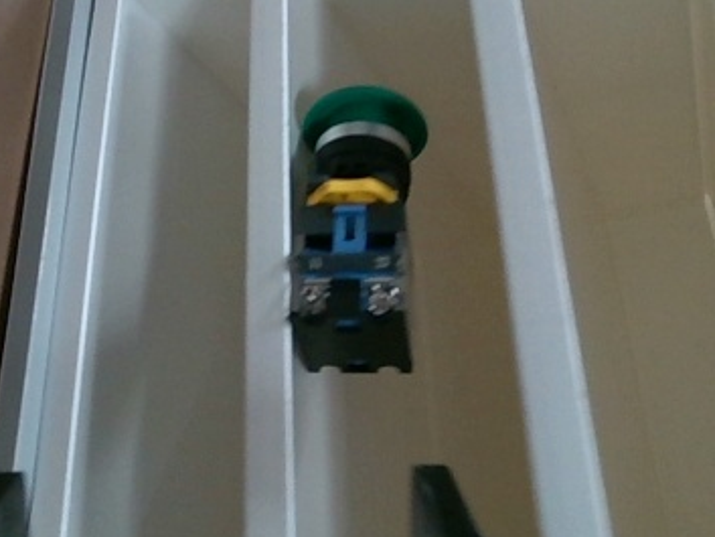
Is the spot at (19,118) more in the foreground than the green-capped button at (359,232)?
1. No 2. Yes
1
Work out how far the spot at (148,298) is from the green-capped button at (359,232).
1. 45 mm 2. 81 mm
2
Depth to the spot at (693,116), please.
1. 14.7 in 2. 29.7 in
1
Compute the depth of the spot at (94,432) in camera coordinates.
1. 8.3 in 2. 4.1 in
1
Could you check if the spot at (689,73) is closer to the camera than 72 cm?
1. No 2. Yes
2
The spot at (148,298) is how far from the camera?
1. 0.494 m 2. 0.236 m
2
